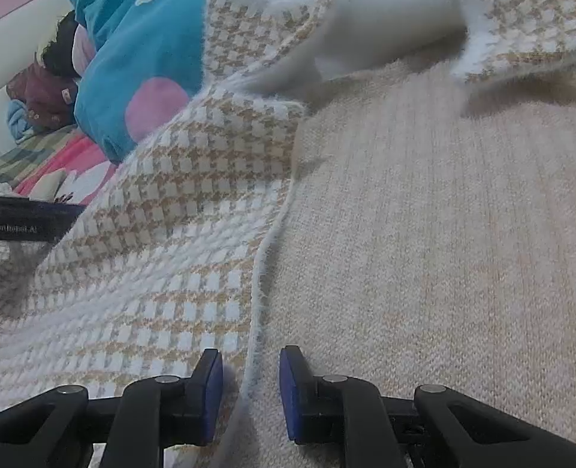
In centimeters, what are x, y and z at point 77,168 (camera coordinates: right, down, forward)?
(-29.4, -9.6, 58.3)

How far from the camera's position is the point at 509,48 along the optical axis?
185 millimetres

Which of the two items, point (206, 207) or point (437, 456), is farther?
point (206, 207)

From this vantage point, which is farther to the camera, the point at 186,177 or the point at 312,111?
the point at 312,111

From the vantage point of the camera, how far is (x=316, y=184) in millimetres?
222

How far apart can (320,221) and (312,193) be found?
25mm

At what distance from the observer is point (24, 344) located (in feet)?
0.728

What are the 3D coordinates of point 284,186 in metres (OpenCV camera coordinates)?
(-0.002, -0.025, 0.235)

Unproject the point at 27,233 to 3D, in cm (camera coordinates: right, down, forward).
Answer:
(-18.9, -0.2, 29.0)

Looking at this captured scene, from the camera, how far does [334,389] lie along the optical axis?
9.6 cm

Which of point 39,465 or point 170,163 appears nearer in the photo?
point 39,465

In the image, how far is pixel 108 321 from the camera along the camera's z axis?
0.189 meters

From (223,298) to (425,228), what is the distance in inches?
3.17

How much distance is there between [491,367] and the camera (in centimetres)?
10.7

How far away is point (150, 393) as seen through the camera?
0.287 ft

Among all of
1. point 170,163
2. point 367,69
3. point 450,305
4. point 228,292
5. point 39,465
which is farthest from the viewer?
point 367,69

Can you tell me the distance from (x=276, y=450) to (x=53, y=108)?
1.045 metres

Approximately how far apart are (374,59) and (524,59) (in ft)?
0.406

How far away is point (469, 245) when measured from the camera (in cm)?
14.5

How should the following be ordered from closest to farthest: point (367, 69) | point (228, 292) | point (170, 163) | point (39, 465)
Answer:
1. point (39, 465)
2. point (228, 292)
3. point (170, 163)
4. point (367, 69)

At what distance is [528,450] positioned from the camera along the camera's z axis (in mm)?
62

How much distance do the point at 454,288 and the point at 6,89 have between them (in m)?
1.240

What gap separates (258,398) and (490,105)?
17.0 centimetres
